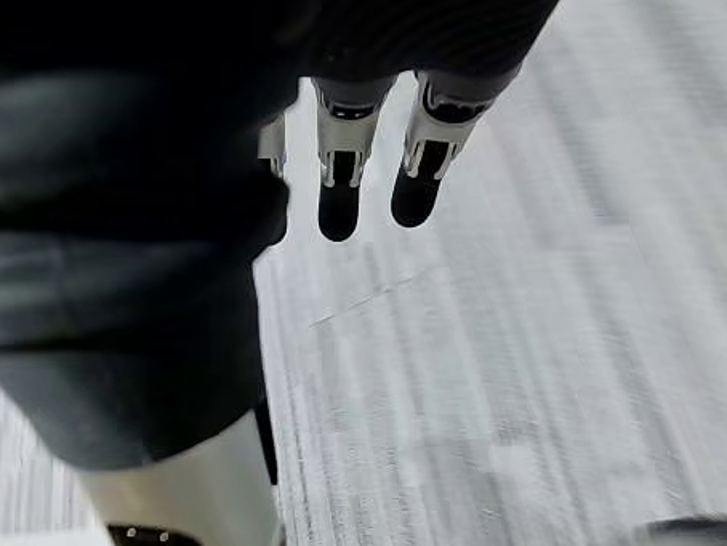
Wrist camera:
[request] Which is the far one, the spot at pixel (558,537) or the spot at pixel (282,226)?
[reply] That's the spot at pixel (558,537).
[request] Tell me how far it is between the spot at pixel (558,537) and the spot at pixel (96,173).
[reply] Best guess: 59.9 cm.
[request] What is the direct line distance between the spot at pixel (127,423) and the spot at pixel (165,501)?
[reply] I get 1.4 cm.
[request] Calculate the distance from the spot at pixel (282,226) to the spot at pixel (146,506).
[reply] About 4.5 cm.
